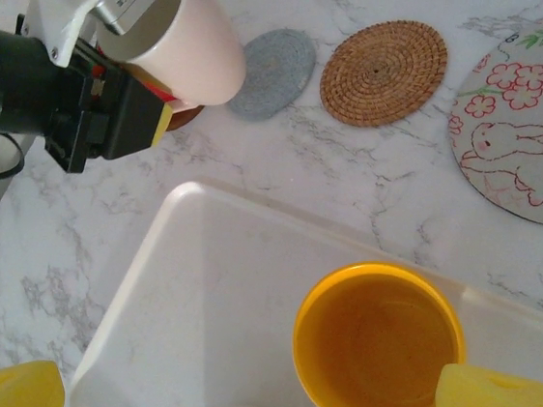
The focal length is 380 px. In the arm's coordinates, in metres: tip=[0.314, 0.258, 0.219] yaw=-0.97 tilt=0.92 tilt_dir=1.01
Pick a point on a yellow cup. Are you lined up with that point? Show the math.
Yellow cup: at (377, 348)
Going straight down, the gripper lands at: (385, 388)
Error right in the picture ≈ -0.002 m
Error up in the picture ≈ 0.025 m
Picture right, in the arm's axes = (cos(yaw), sin(yaw)) = (cos(-0.97), sin(-0.97)) = (0.565, -0.825)
Picture up, in the arm's axes = (-sin(yaw), cos(yaw)) = (0.825, 0.565)
Move = error right × picture right + error up × picture up = -0.002 × (0.565, -0.825) + 0.025 × (0.825, 0.565) = (0.019, 0.016) m
Goal = tip + move = (0.314, 0.258) + (0.019, 0.016) = (0.333, 0.274) m
Length of the move = √(0.019² + 0.016²) = 0.025 m
Lined up (within 0.02 m)? 0.025 ≥ 0.02, so no
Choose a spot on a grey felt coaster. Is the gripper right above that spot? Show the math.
Grey felt coaster: at (271, 61)
Going straight down, the gripper lands at: (385, 388)
Error right in the picture ≈ -0.074 m
Error up in the picture ≈ 0.320 m
Picture right, in the arm's axes = (cos(yaw), sin(yaw)) = (cos(-0.97), sin(-0.97)) = (0.565, -0.825)
Picture up, in the arm's axes = (-sin(yaw), cos(yaw)) = (0.825, 0.565)
Move = error right × picture right + error up × picture up = -0.074 × (0.565, -0.825) + 0.320 × (0.825, 0.565) = (0.222, 0.242) m
Goal = tip + move = (0.314, 0.258) + (0.222, 0.242) = (0.536, 0.500) m
Length of the move = √(0.222² + 0.242²) = 0.328 m
Lined up (within 0.02 m)? 0.328 ≥ 0.02, so no
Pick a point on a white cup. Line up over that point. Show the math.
White cup: at (191, 43)
Going straight down, the gripper lands at: (385, 388)
Error right in the picture ≈ -0.078 m
Error up in the picture ≈ 0.217 m
Picture right, in the arm's axes = (cos(yaw), sin(yaw)) = (cos(-0.97), sin(-0.97)) = (0.565, -0.825)
Picture up, in the arm's axes = (-sin(yaw), cos(yaw)) = (0.825, 0.565)
Move = error right × picture right + error up × picture up = -0.078 × (0.565, -0.825) + 0.217 × (0.825, 0.565) = (0.135, 0.187) m
Goal = tip + move = (0.314, 0.258) + (0.135, 0.187) = (0.449, 0.445) m
Length of the move = √(0.135² + 0.187²) = 0.231 m
Lined up before moving (within 0.02 m)? 0.231 ≥ 0.02, so no
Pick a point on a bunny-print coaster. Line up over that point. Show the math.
Bunny-print coaster: at (507, 145)
Going straight down, the gripper lands at: (385, 388)
Error right in the picture ≈ 0.105 m
Error up in the picture ≈ 0.160 m
Picture right, in the arm's axes = (cos(yaw), sin(yaw)) = (cos(-0.97), sin(-0.97)) = (0.565, -0.825)
Picture up, in the arm's axes = (-sin(yaw), cos(yaw)) = (0.825, 0.565)
Move = error right × picture right + error up × picture up = 0.105 × (0.565, -0.825) + 0.160 × (0.825, 0.565) = (0.191, 0.004) m
Goal = tip + move = (0.314, 0.258) + (0.191, 0.004) = (0.505, 0.262) m
Length of the move = √(0.191² + 0.004²) = 0.191 m
Lined up before moving (within 0.02 m)? 0.191 ≥ 0.02, so no
